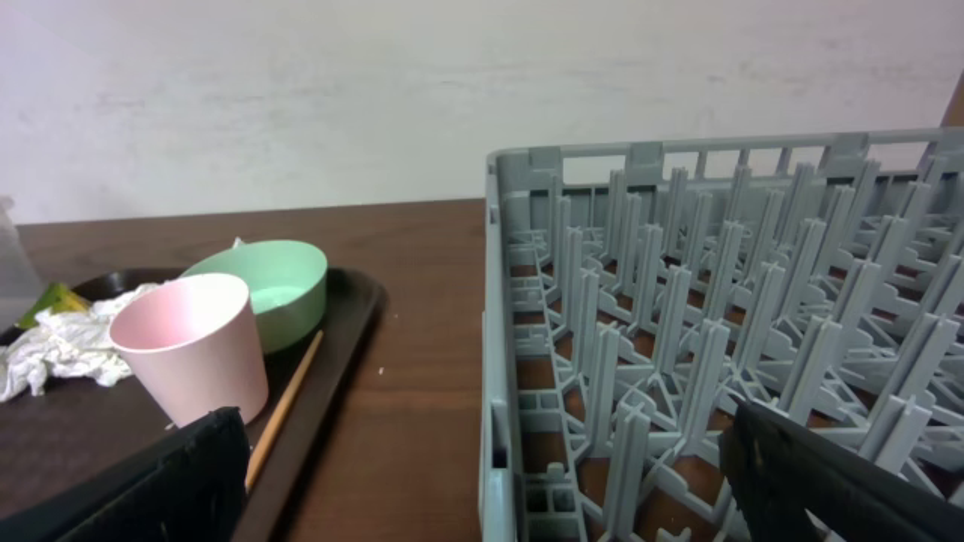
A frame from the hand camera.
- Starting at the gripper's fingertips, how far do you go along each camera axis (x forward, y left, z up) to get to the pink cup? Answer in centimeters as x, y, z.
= (16.9, 15.8, -2.4)
